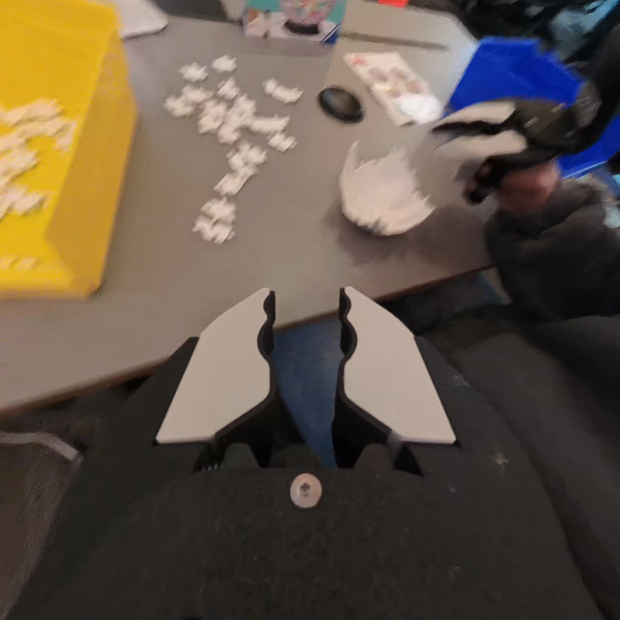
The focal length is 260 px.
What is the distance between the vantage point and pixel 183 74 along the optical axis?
39.7cm

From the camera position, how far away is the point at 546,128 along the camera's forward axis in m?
0.293

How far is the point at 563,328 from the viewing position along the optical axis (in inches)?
11.61

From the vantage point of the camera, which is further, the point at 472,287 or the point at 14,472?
the point at 14,472

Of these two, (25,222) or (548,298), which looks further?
(548,298)

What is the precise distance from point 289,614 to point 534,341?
39.1 cm

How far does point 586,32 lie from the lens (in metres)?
2.745

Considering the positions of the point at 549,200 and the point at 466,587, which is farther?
the point at 549,200

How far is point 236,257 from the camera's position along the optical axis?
30.7 cm

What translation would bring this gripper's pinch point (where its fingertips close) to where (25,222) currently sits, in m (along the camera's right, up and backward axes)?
(-0.282, 0.078, -0.116)

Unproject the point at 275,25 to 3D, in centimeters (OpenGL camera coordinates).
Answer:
(-6.3, 52.0, -47.7)

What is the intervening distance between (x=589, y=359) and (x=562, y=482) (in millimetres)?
127

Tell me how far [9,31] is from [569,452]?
658 mm

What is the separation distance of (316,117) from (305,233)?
9.56 inches

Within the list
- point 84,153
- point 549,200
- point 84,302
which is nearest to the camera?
point 84,153

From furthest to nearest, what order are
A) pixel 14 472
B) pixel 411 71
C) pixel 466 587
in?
pixel 14 472
pixel 411 71
pixel 466 587

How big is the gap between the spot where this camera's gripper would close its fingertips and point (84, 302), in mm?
240

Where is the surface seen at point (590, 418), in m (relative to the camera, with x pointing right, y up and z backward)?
(0.243, -0.094, -0.225)

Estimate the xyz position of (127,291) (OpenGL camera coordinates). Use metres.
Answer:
(-0.185, 0.019, -0.263)

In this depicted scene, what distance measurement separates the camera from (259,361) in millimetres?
83

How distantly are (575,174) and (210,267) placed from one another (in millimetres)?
693

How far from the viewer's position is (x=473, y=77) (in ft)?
1.658

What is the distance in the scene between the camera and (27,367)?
0.220m

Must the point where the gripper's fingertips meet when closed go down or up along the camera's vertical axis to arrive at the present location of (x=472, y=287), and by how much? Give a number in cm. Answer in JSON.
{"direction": "up", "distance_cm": 3.0}

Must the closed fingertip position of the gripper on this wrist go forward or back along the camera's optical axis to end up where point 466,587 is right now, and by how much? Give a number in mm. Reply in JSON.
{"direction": "back", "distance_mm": 105}

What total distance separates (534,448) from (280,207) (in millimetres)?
367

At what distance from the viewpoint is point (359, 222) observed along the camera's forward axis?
1.070 feet
